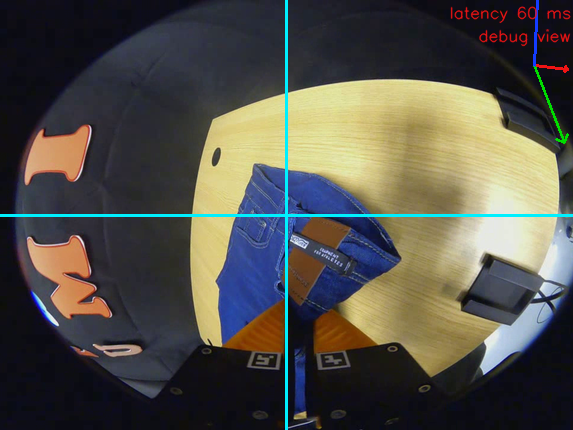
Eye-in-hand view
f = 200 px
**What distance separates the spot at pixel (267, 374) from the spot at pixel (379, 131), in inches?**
8.2in

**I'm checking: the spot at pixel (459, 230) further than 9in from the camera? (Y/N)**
N

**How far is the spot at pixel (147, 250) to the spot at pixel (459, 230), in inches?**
27.4in

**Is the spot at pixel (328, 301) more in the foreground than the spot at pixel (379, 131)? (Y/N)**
Y

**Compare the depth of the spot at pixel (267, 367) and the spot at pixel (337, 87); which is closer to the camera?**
The spot at pixel (267, 367)

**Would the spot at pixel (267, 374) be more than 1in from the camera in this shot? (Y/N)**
Y

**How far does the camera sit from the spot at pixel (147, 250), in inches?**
19.6in

